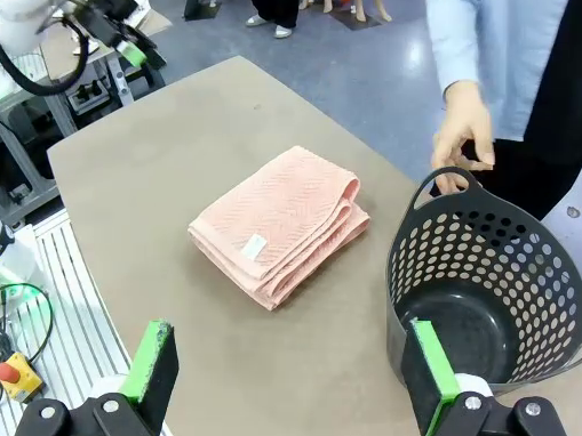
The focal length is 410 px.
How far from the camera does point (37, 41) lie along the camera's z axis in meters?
0.591

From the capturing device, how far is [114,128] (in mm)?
953

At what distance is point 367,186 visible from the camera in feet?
2.520

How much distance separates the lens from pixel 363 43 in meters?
2.828

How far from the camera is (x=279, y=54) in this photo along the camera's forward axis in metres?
2.806

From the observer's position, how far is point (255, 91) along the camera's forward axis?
987 millimetres

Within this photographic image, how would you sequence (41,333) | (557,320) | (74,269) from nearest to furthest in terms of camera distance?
(557,320)
(41,333)
(74,269)

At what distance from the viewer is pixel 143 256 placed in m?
0.705

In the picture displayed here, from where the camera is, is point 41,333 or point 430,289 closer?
point 430,289

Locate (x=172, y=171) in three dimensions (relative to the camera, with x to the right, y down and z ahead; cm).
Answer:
(-24.8, -9.7, 83.4)

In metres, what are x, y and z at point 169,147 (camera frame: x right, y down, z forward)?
(-0.269, -0.157, 0.882)

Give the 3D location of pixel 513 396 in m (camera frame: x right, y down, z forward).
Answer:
(0.325, 0.259, 0.499)

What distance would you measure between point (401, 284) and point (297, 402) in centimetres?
21.8

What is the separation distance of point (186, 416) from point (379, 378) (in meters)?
0.277

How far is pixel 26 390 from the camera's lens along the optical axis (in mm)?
650

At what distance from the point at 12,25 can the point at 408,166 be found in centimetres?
182.6

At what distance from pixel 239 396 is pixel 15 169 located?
7.538 ft

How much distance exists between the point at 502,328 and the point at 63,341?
0.835 metres

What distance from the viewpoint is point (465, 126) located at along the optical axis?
1.810ft

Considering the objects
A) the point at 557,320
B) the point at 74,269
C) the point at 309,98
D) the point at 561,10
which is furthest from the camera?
the point at 309,98

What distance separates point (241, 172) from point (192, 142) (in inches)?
6.29

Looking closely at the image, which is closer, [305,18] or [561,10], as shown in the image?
[561,10]
